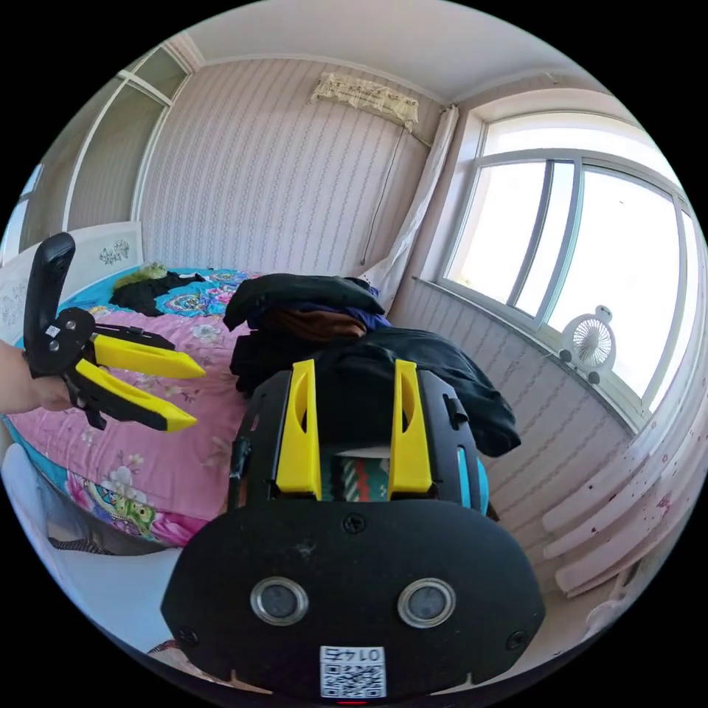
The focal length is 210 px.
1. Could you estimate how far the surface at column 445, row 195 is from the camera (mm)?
1383 millimetres
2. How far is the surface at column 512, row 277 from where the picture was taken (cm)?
116.5 centimetres
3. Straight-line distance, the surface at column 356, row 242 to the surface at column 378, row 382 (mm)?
2043 millimetres
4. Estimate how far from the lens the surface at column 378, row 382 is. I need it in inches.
9.9 inches
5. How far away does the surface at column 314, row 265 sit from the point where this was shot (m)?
1.949 metres
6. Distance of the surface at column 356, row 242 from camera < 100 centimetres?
no
